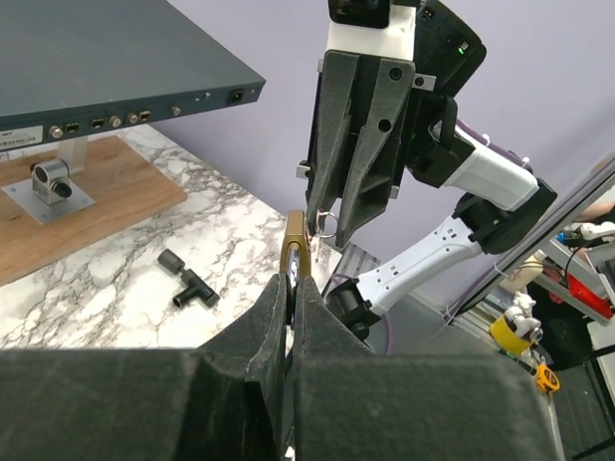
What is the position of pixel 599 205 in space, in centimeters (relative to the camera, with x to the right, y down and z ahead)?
(99.7, -8.5, 130.6)

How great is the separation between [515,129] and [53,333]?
2.724 feet

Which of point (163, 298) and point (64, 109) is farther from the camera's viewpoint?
point (163, 298)

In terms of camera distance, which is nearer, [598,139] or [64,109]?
[64,109]

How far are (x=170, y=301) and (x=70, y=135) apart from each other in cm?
32.0

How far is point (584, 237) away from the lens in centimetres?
129.0

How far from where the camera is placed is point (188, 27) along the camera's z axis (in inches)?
26.42

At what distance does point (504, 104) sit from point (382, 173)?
57.1 centimetres

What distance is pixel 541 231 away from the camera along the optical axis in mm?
766

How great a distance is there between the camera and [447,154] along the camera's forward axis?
36.7 cm

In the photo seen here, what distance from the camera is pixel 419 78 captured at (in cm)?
25.9

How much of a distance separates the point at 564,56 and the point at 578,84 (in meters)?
0.054

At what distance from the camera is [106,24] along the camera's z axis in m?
0.545

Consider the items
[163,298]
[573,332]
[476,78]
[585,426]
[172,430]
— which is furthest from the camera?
[585,426]

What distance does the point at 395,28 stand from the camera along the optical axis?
0.256 meters

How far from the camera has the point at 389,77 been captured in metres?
0.243

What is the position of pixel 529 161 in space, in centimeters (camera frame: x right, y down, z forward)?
(42.8, -13.2, 74.1)

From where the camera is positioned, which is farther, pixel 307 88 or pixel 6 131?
pixel 307 88

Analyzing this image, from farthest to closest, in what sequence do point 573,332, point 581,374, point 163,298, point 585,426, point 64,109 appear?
point 581,374 → point 585,426 → point 573,332 → point 163,298 → point 64,109

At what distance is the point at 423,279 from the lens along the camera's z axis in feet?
1.992

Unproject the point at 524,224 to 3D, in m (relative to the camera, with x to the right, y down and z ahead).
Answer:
(0.302, -0.008, 0.534)

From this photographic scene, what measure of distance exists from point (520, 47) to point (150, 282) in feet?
2.438

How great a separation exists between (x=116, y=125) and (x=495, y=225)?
50.5 centimetres
